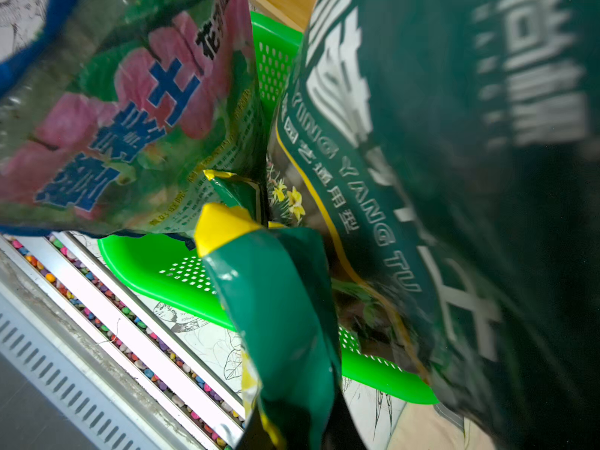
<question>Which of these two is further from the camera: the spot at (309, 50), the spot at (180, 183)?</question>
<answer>spot at (180, 183)</answer>
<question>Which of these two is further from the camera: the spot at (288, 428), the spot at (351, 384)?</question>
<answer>spot at (351, 384)</answer>
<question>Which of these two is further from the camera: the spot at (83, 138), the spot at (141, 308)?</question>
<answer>spot at (141, 308)</answer>
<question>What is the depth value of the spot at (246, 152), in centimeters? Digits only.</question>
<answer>20.7</answer>
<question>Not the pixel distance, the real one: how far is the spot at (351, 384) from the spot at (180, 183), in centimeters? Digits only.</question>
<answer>30.1</answer>
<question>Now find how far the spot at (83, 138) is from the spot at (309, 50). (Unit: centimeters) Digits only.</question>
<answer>10.1</answer>
